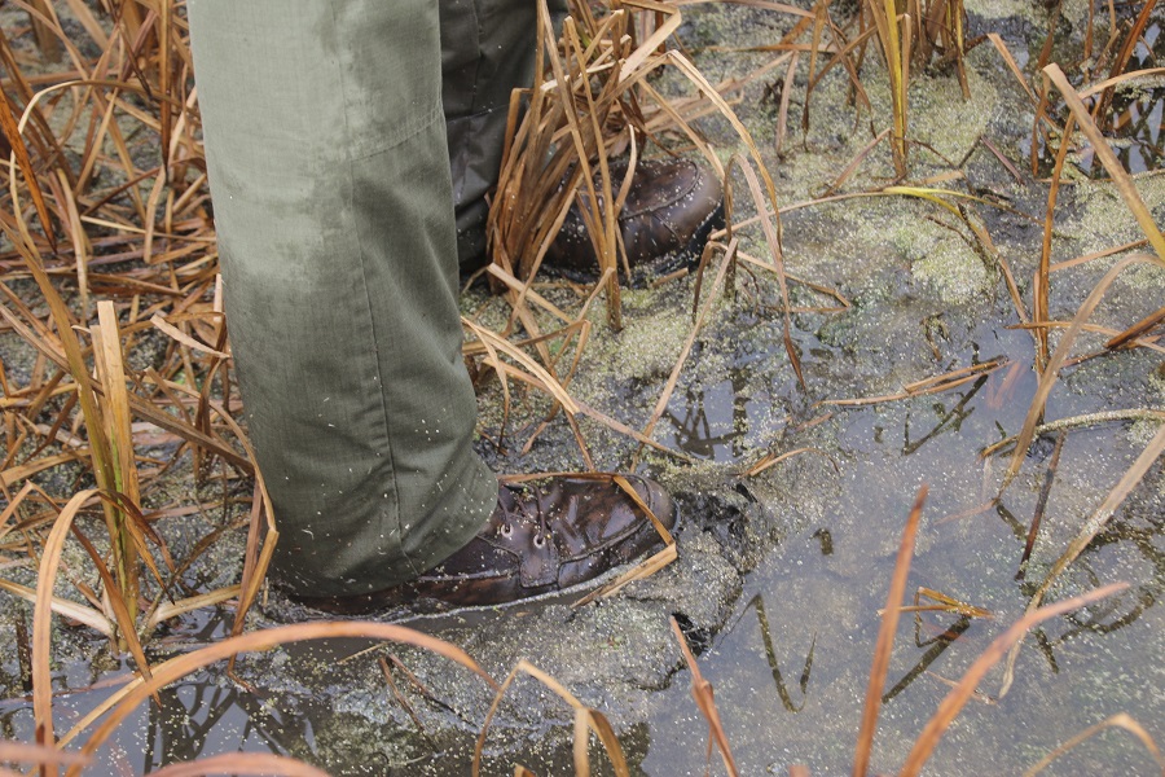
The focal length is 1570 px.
Measured from the camera, the brown leather boot at x=535, y=545 is 1123 mm away.
Measured from the camera, the point at x=606, y=409 is 1246 mm away.
Measured from the camera, the point at x=363, y=82 is 899 mm away.
Measured from the camera, the point at x=399, y=172 is 937 mm away.
Measured from the camera, the point at x=522, y=440 is 1229 mm away.
The distance separating the point at x=399, y=172 and the brown leather boot at x=535, y=545 is roughly 313 mm.
The estimated distance from the point at x=606, y=409 to the point at x=363, y=82 is 422 mm.
